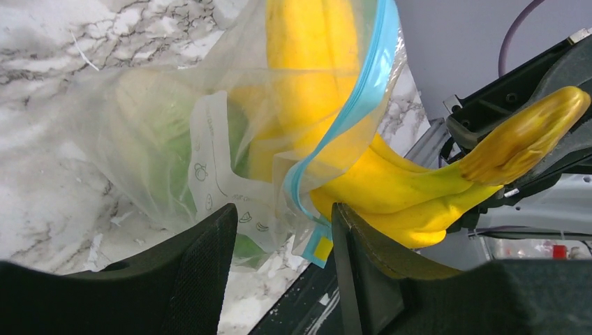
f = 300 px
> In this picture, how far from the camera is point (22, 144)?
about 219 mm
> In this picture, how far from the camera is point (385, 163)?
about 140 mm
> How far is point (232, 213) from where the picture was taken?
about 134 mm
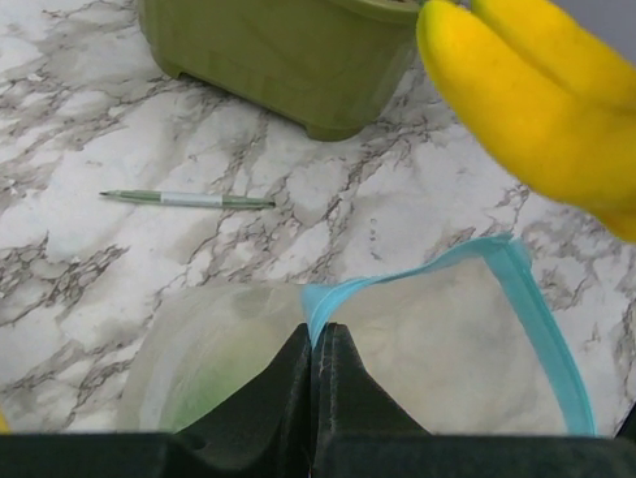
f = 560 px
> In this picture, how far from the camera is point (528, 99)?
about 212 mm
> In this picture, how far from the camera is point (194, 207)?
about 466 mm
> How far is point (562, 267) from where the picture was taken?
about 529 mm
